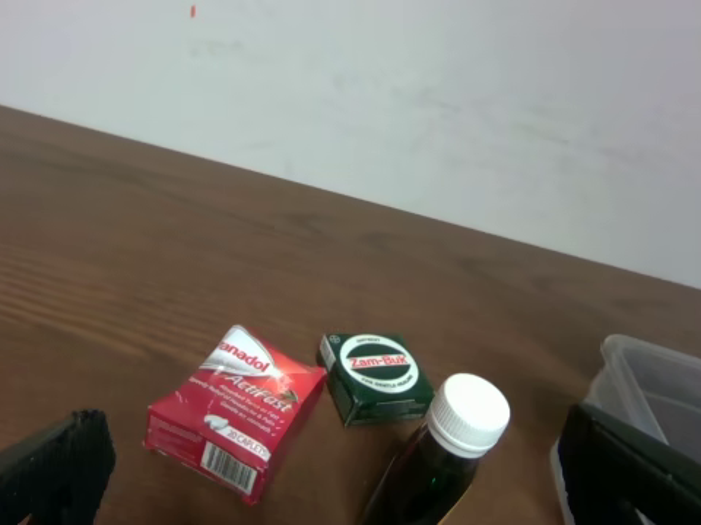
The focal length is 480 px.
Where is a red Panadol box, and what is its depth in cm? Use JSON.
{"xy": [222, 425], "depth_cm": 25.2}
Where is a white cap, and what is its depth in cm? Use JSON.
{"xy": [469, 410], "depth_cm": 19.2}
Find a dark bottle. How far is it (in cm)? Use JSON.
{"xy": [427, 480], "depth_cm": 20.6}
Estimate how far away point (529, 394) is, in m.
0.390
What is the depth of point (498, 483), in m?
0.308
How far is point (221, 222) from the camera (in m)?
0.506
